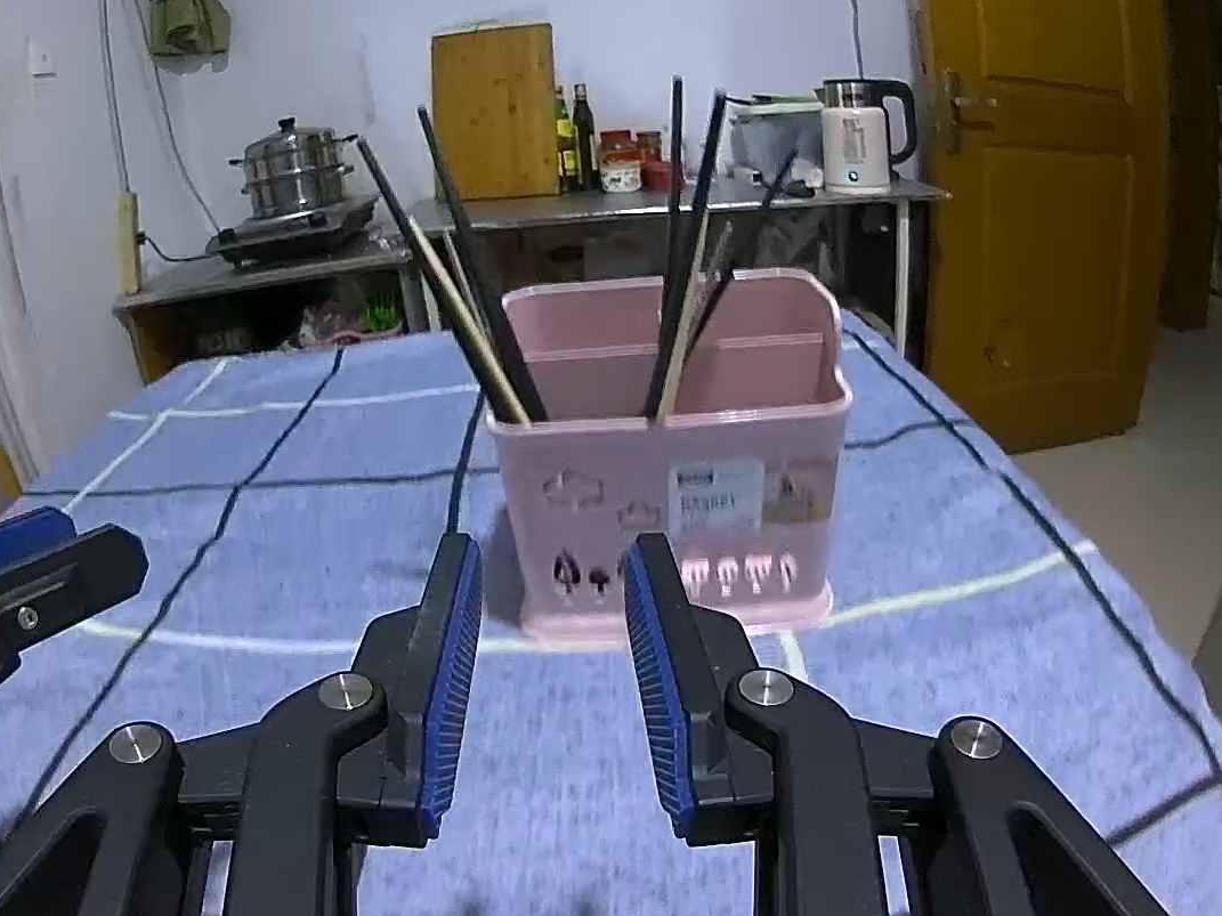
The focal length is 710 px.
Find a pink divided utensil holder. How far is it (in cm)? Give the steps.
Pixel: (738, 478)
Endpoints: (500, 468), (841, 444)
Apparent size = √((841 - 500)² + (468 - 444)²) = 342 px
Physical size ≈ 13.5 cm
Distance = focal length · physical size / apparent size = 710 · 13.5 / 342 = 28.0 cm
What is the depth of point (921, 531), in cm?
32.9
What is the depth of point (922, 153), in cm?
136.6
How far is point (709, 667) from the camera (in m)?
0.08
